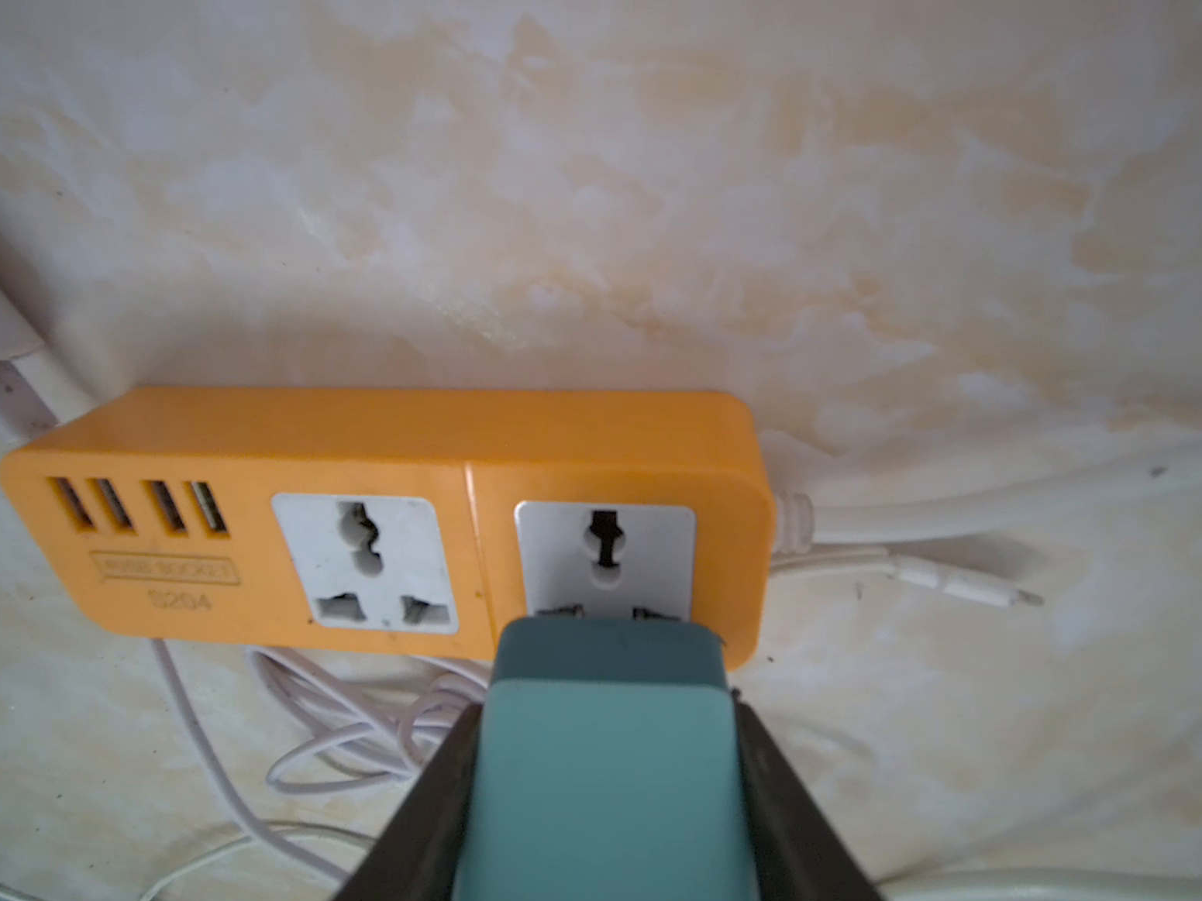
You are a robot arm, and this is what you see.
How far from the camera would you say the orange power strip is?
About 9.8 cm.
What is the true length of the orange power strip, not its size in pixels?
About 15.3 cm.
